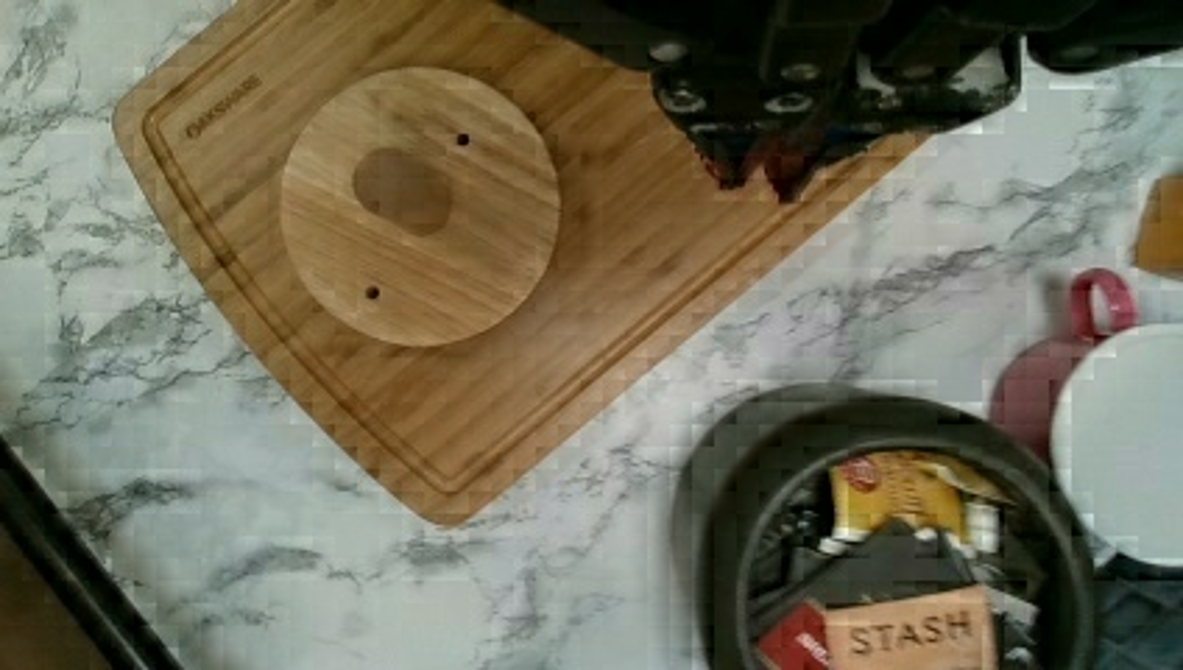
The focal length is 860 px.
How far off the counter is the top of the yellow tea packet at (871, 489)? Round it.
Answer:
13 cm
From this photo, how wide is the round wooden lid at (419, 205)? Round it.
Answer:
14 cm
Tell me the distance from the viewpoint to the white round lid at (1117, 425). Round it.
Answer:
40 cm
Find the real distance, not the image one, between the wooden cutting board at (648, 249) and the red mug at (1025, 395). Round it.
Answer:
21 cm
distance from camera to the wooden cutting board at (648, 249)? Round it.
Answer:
46 cm
